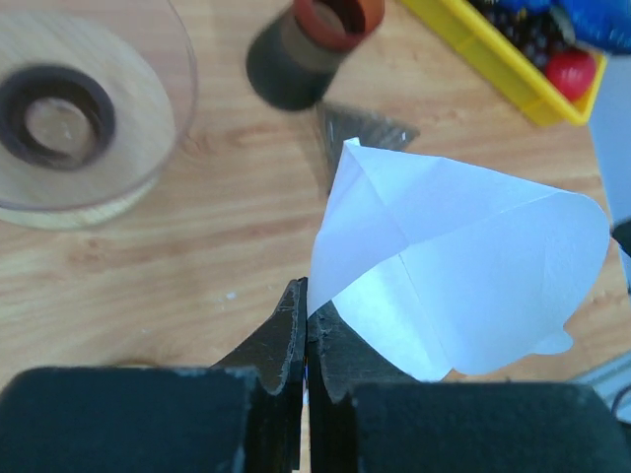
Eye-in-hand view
- In this image, which is closer: the surface at (545, 391) or the surface at (23, 114)?
Options: the surface at (23, 114) | the surface at (545, 391)
- the surface at (545, 391)
- How far apart, point to point, are the surface at (105, 144) and the surface at (23, 114)?
Options: 8.4 cm | 4.1 cm
- 4.1 cm
- Would you say the surface at (176, 203) lies more than 20 cm from where the camera is?
Options: No | Yes
- Yes
- How far does the camera sit from the surface at (218, 83)?
Options: 58.4 cm | 29.4 cm | 41.4 cm | 20.8 cm
- 41.4 cm
